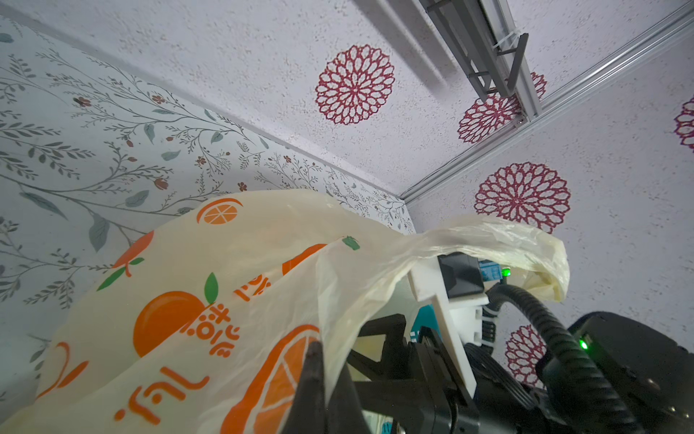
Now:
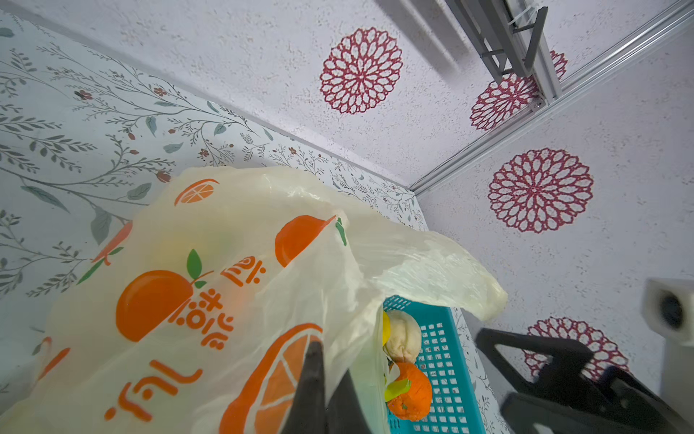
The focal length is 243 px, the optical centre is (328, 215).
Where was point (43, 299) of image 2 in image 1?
[41, 306]
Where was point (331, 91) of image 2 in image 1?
[326, 102]
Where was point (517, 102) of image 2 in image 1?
[501, 118]
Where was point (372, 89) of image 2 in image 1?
[365, 102]
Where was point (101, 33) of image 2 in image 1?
[100, 40]
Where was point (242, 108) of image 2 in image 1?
[238, 116]
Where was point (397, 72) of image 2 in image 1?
[389, 86]
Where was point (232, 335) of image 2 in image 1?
[238, 343]
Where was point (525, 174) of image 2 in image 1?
[508, 186]
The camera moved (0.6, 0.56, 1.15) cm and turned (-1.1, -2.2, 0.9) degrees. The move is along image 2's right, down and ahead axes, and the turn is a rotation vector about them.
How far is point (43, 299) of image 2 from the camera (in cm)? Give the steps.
Same point in image 1: (41, 306)
Lens distortion: small
With the camera's turn undone = (41, 306) rotated by (1.1, 2.2, -0.9) degrees = (66, 301)
Disparity in x = 66 - 43 = 23 px
Pixels from centre = 66 - 328 = -262 px
Depth = (focal length · move right - pixels from centre · move ahead) / disparity = (243 · 0.6 - (-262) · 1.15) / 23 = (145.8 - (-301.3)) / 23 = 447.1 / 23 = 19.4 cm
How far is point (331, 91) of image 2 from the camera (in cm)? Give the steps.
Same point in image 1: (326, 102)
Lens distortion: small, but non-square pixels can throw off triangulation
Depth by eye ≈ 50.8 cm
